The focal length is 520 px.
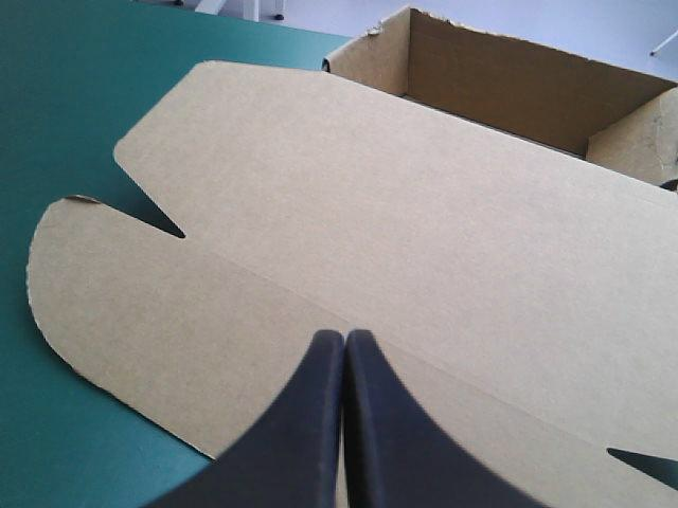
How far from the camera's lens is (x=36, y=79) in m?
0.55

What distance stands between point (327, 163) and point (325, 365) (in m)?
0.29

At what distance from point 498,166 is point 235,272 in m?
0.19

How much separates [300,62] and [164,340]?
1.470 ft

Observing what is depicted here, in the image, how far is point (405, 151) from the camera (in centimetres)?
37.8

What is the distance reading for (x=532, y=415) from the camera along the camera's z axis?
0.924 feet

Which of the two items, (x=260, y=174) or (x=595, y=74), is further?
(x=595, y=74)

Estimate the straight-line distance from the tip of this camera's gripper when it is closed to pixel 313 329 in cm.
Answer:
20.0

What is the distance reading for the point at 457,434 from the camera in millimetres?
281

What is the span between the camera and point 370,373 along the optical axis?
0.317 ft

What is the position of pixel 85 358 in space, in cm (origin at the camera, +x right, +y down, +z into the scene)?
(-14.9, 7.6, 31.2)

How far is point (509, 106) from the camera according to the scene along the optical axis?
0.57 m

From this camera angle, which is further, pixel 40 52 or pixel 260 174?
pixel 40 52

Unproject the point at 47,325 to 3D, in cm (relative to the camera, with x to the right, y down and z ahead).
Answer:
(-17.9, 5.9, 32.5)

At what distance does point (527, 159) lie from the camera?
36.6cm

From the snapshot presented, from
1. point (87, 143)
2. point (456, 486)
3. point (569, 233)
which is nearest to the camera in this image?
point (456, 486)

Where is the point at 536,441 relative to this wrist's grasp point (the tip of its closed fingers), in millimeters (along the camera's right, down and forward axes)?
(102, 79, 153)

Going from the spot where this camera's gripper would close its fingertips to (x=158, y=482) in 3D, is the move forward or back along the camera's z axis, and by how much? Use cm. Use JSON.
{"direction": "forward", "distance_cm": 14.6}

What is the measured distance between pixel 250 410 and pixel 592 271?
219 mm

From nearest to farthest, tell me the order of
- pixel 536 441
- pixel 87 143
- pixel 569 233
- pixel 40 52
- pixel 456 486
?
pixel 456 486 → pixel 536 441 → pixel 569 233 → pixel 87 143 → pixel 40 52

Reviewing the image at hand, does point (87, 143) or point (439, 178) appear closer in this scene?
point (439, 178)

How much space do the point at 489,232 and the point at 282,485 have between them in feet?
0.97

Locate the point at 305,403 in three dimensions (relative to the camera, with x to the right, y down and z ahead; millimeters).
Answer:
(-5, 29, 86)

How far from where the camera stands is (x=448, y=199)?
13.94 inches

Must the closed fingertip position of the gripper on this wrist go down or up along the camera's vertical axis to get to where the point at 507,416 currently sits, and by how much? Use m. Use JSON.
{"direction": "down", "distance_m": 0.068}

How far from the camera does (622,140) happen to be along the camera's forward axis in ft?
1.58
